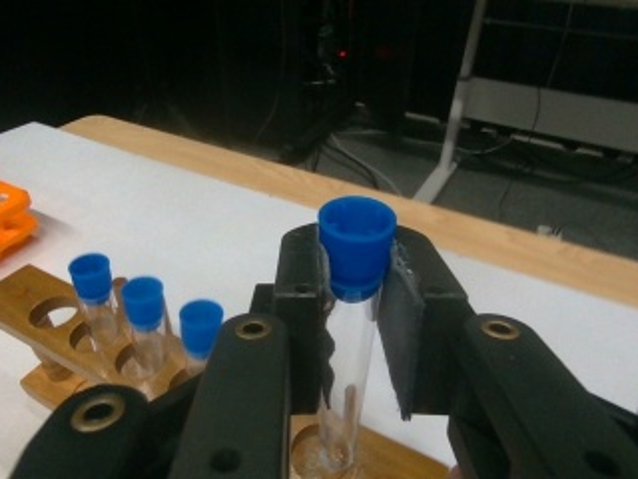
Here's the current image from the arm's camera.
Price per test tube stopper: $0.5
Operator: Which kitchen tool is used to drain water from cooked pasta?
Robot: A colander
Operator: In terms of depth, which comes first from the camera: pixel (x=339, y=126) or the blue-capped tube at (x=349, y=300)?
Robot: the blue-capped tube at (x=349, y=300)
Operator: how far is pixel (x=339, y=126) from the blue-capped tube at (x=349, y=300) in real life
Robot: 7.0 ft
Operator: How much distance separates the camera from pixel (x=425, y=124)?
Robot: 7.2 ft
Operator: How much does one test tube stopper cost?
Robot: One test tube stopper costs $0.5.
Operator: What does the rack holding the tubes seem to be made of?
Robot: Wood
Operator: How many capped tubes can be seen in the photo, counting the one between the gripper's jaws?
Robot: Four
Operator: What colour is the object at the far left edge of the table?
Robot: Orange
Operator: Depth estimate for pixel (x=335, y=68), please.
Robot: 6.6 ft
